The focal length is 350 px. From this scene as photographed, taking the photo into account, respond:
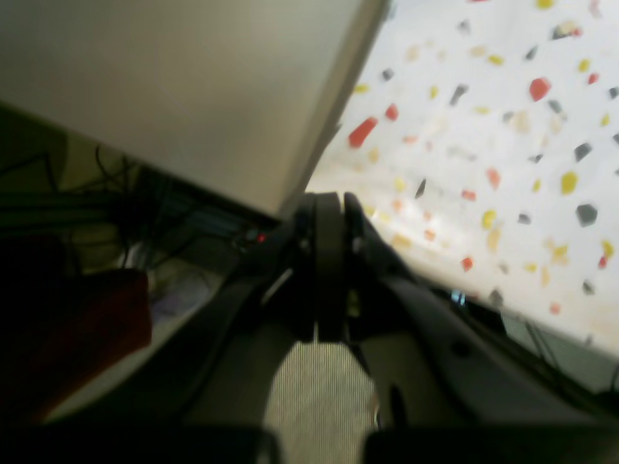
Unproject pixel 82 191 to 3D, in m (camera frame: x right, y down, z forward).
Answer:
(-0.425, -0.075, 0.676)

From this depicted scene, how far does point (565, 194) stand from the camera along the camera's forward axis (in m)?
0.211

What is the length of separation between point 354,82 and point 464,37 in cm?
7.2

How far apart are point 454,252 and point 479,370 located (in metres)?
0.157

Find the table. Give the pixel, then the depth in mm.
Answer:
[550, 129], 207 mm

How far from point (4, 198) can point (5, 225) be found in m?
0.038

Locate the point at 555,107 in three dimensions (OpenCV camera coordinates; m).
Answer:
(0.150, -0.076, 0.206)

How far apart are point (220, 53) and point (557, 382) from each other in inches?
24.34

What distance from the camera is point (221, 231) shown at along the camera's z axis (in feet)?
3.105

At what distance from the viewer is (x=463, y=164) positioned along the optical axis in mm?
209

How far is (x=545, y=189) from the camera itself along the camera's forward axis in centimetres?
21.1

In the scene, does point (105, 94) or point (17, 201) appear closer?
point (105, 94)

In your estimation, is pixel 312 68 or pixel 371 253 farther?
pixel 312 68

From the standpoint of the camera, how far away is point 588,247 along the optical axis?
214mm

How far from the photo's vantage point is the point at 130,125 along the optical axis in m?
0.207

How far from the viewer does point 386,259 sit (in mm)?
89

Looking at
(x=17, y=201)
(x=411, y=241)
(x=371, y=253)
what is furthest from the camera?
(x=17, y=201)

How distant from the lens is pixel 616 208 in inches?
8.33
